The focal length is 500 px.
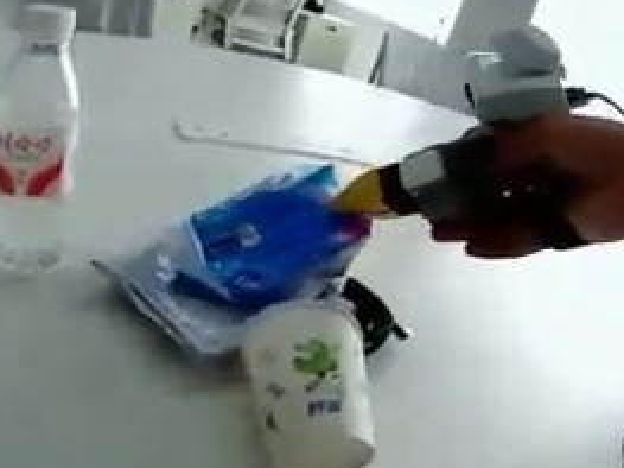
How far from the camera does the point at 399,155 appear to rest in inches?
32.13

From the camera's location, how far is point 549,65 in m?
0.29

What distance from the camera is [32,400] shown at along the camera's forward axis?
216 millimetres

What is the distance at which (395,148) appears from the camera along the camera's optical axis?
848 mm

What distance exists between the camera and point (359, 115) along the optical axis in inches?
38.18

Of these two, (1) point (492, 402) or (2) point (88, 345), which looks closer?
(2) point (88, 345)

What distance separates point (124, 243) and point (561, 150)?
12.10 inches

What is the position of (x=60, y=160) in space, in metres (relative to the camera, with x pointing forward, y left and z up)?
(0.263, 0.143, 0.047)

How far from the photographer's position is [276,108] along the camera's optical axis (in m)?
0.81

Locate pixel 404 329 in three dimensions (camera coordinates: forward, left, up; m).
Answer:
(0.369, -0.071, -0.069)

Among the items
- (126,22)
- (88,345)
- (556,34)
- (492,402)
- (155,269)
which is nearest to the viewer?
(88,345)

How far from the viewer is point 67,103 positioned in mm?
255

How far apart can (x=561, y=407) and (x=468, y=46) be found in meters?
3.21

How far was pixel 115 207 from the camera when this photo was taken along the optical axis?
39.8cm

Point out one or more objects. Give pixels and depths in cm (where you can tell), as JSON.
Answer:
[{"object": "clear water bottle", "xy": [32, 136]}, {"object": "white cup", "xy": [309, 388], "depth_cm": 22.8}, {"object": "paler packet", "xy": [155, 286], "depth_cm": 29.6}, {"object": "blue packet", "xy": [257, 241], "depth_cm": 34.7}]

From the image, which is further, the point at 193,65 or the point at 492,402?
the point at 193,65

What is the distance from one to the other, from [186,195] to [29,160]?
0.685ft

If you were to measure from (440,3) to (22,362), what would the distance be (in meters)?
3.82
